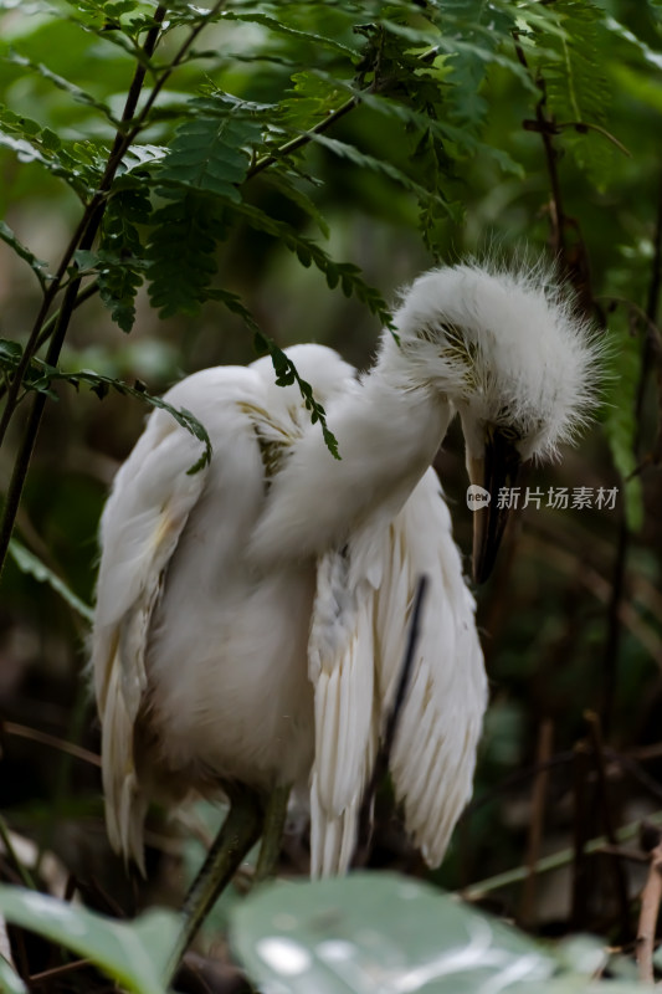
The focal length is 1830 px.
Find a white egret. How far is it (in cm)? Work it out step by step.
Location: (322, 563)
Edges: (133, 856), (535, 270)
Size in the image = √((535 − 133)² + (856 − 270)²) = 711 px
Physical size ≈ 30.3 cm
Depth = focal length × physical size / size in the image = 1830 × 30.3 / 711 = 78.0 cm
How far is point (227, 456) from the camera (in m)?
0.77
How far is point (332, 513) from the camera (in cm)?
75.1
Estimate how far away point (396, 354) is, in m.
0.73
